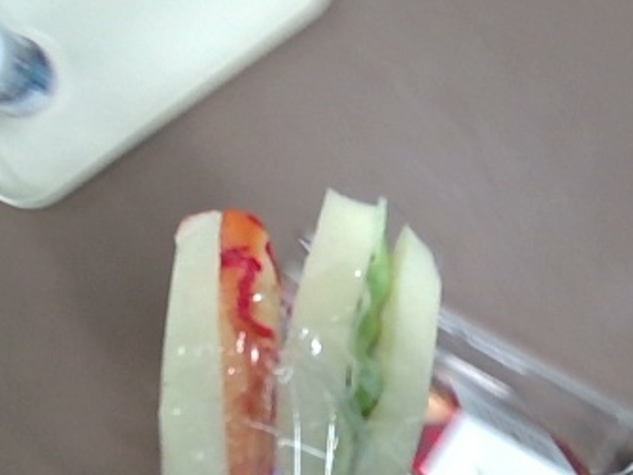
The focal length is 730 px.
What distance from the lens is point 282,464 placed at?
0.118m

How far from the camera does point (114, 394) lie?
0.481 meters

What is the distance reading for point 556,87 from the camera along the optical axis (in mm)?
466

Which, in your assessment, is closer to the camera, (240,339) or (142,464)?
(240,339)

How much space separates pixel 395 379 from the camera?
0.134 metres

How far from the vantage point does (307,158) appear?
473mm

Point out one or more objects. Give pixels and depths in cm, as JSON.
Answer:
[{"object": "sandwich", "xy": [293, 424], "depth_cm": 12.2}]

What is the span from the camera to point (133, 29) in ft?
1.558

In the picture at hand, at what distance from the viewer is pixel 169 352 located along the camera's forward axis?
13.3 centimetres

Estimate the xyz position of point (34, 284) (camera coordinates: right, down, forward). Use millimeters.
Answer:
(-184, 31, 482)

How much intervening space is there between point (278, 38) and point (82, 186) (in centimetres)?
15.9

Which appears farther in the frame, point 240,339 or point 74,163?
point 74,163

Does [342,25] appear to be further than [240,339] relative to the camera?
Yes

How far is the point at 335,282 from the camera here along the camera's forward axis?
141 mm

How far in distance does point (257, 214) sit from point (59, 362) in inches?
6.41

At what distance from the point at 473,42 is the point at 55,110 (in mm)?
273

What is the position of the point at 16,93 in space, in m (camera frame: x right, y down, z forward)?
(-0.178, -0.085, 0.439)

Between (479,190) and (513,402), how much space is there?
14.0 centimetres
